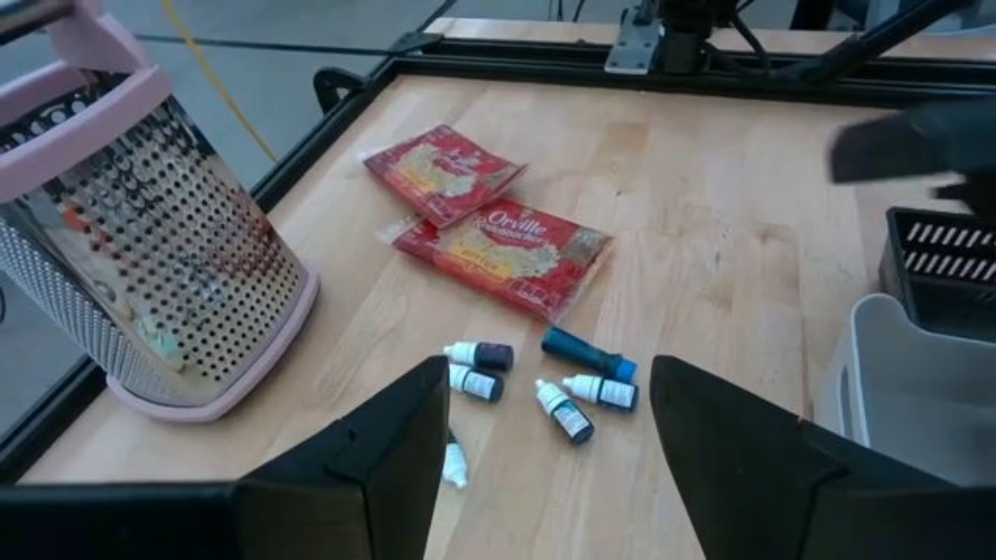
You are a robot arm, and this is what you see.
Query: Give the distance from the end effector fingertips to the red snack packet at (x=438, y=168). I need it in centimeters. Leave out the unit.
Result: 41.3
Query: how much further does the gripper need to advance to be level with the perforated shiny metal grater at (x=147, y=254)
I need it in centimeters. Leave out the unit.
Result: 17.0
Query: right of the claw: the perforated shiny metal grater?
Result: no
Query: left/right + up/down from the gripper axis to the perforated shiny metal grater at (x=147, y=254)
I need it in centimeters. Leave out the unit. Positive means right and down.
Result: [-20.8, 2.3]
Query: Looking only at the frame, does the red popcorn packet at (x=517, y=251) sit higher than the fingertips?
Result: yes
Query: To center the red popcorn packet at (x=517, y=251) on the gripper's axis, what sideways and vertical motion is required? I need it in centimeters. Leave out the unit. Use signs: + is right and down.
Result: [0.1, 6.0]
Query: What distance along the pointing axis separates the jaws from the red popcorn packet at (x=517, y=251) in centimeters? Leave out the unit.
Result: 30.4
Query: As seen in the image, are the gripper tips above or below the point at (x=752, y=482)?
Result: above
